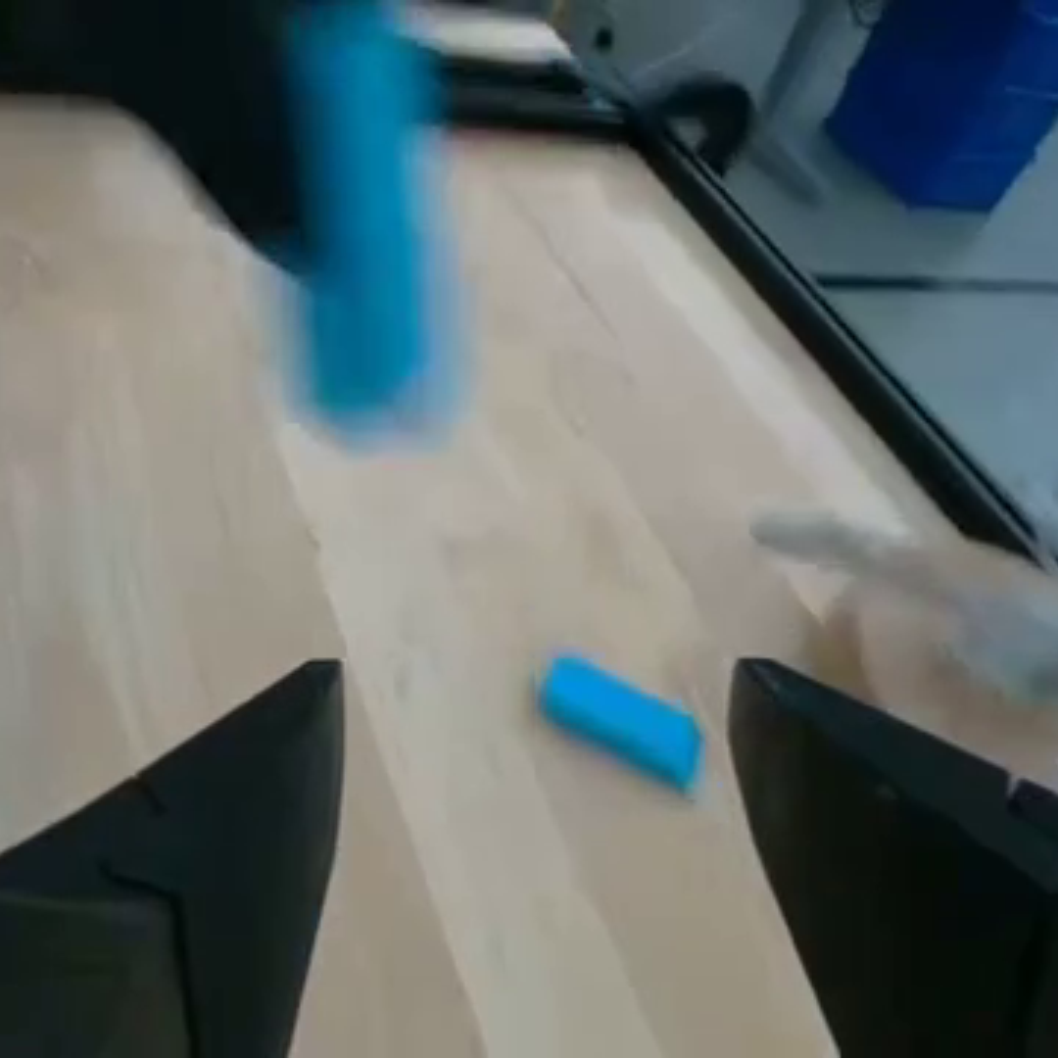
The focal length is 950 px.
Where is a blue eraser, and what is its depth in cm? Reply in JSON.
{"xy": [595, 703], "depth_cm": 30.7}
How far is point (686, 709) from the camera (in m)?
0.33
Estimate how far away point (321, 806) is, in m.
0.09
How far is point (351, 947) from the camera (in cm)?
24.8
